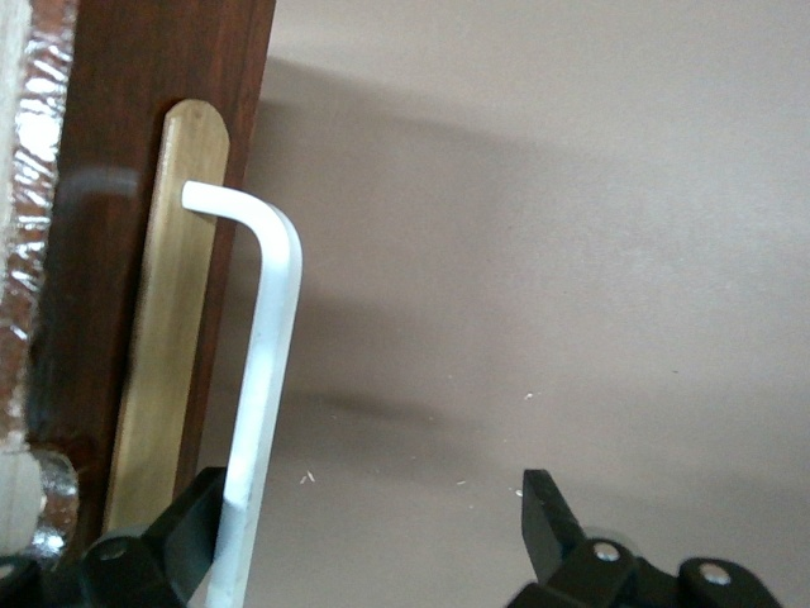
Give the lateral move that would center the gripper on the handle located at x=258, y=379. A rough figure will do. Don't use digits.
left three centimetres
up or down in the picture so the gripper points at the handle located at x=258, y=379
up
